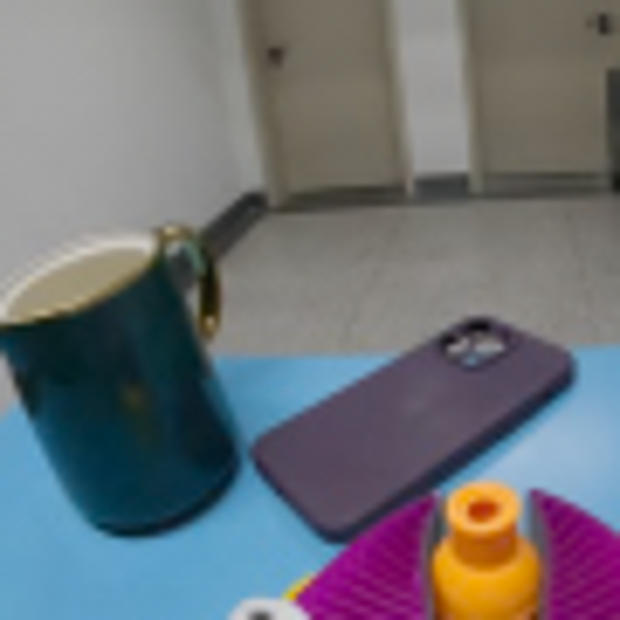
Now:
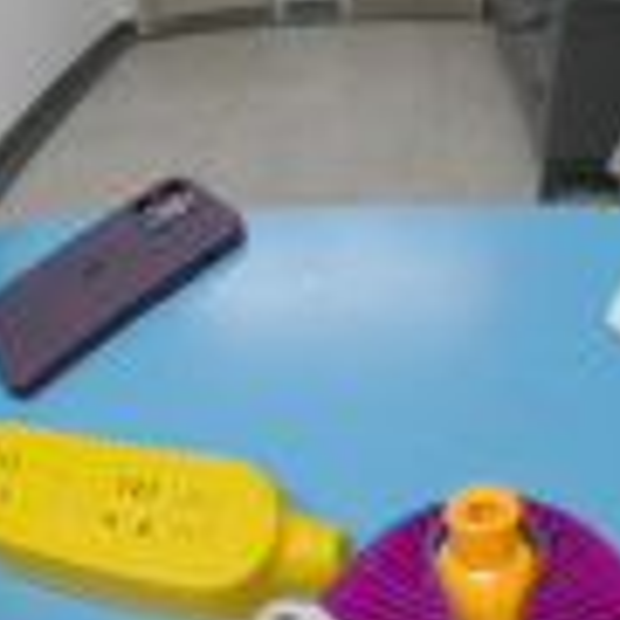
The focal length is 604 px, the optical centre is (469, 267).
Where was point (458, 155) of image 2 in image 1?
[607, 325]
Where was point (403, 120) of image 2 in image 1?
[548, 294]
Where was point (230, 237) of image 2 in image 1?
[563, 375]
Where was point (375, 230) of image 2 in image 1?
out of view
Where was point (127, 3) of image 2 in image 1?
[256, 174]
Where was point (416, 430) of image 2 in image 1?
out of view
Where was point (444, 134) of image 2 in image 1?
[590, 306]
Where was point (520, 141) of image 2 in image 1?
out of view
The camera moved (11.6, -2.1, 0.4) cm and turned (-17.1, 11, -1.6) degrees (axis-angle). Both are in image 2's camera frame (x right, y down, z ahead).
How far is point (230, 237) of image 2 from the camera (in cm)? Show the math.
Same point in image 1: (563, 375)
Lens distortion: too large to triangulate
Estimated depth ~ 30.7 cm
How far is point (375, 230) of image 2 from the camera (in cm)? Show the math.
Same point in image 1: out of view, so can't triangulate
Estimated depth ~ 33.6 cm
